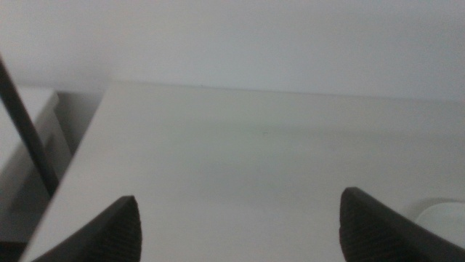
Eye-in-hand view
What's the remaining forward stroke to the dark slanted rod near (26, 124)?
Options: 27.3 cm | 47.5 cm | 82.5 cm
27.3 cm
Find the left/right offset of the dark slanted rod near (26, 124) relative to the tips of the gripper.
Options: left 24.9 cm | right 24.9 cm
left 24.9 cm
